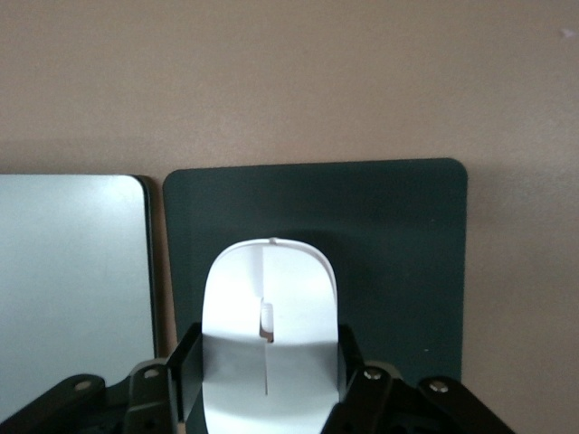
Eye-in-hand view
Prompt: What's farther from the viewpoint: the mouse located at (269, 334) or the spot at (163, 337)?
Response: The spot at (163, 337).

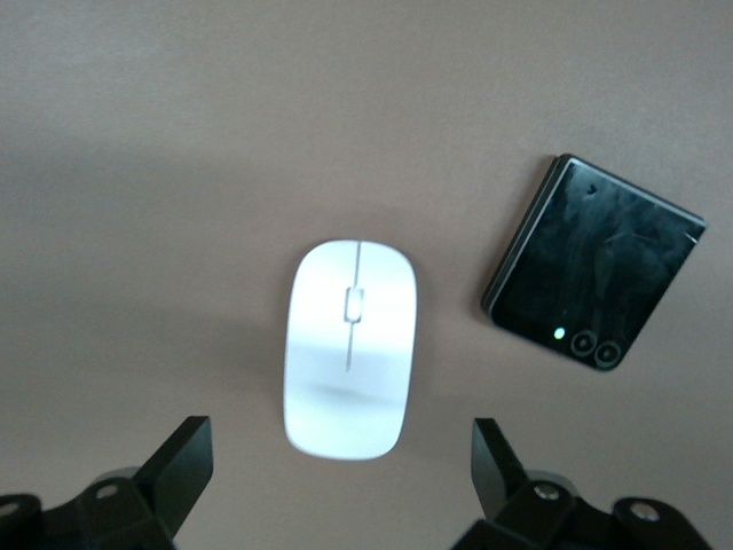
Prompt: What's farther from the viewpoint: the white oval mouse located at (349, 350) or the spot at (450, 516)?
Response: The spot at (450, 516).

